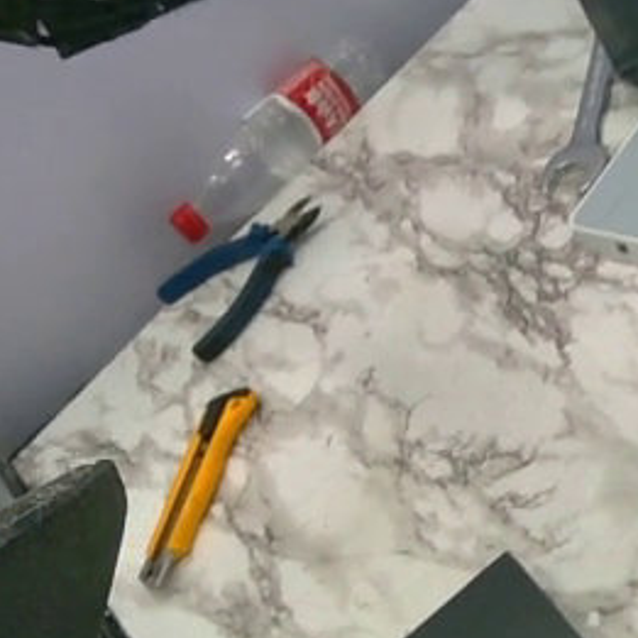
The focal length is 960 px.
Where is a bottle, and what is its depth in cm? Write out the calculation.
Pixel: (299, 118)
Edges: (183, 235), (367, 52)
Size in pixels = sqrt((367 - 183)^2 + (235 - 52)^2) = 260 px
Real size ≈ 23.1 cm
Depth = focal length * real size / size in pixels = 960 * 23.1 / 260 = 85.3 cm
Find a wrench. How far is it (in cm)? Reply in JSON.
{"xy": [583, 155], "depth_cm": 64.3}
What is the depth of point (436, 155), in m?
0.733
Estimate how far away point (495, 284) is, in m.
0.611
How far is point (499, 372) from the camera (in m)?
0.563
